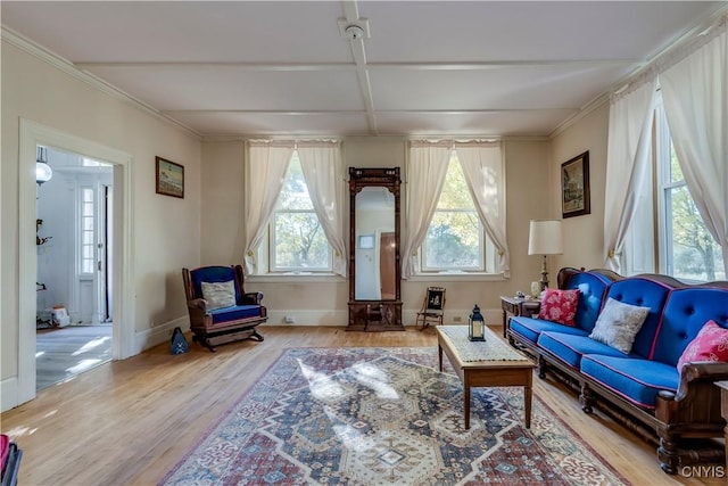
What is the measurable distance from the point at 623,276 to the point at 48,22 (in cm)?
532

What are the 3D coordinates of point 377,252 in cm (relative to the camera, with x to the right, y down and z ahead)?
(19, 13, 524)

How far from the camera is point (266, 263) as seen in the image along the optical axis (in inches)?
218

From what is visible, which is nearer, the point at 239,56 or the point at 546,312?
the point at 239,56

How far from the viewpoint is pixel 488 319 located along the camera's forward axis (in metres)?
5.29

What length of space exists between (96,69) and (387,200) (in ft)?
11.7

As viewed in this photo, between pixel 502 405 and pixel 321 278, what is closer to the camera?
pixel 502 405

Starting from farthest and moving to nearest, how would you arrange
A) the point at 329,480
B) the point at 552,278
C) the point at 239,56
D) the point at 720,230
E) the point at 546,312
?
the point at 552,278, the point at 546,312, the point at 239,56, the point at 720,230, the point at 329,480

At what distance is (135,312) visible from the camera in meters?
4.07

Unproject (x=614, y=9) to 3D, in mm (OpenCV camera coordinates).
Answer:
(1711, -1590, 2420)

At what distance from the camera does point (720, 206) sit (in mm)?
2408

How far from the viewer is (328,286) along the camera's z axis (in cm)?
536

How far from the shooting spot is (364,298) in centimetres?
520

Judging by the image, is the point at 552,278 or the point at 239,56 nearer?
the point at 239,56

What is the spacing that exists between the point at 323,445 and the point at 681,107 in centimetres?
355

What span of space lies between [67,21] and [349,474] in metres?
3.54

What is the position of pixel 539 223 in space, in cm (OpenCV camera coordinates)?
(206, -23, 417)

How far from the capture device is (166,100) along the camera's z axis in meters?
3.97

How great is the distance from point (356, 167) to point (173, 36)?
2.95 meters

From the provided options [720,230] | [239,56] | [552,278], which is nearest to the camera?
[720,230]

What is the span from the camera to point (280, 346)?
4.29m

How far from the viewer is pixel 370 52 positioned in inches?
117

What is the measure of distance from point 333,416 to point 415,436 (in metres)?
0.60
